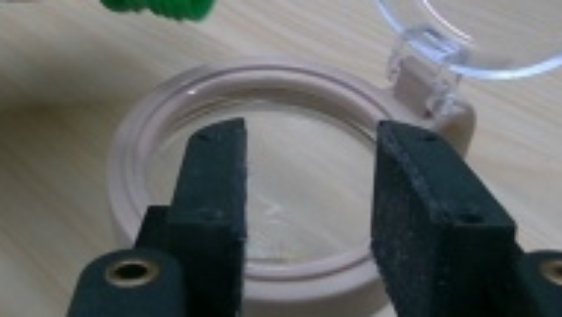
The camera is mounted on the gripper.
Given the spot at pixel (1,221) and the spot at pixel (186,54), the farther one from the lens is the spot at pixel (186,54).
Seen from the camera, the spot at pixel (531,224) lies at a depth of 26.7 centimetres.
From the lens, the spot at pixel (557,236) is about 26.4 centimetres away.
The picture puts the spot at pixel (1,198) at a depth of 25.8 centimetres.
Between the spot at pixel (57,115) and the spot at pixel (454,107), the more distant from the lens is the spot at pixel (57,115).
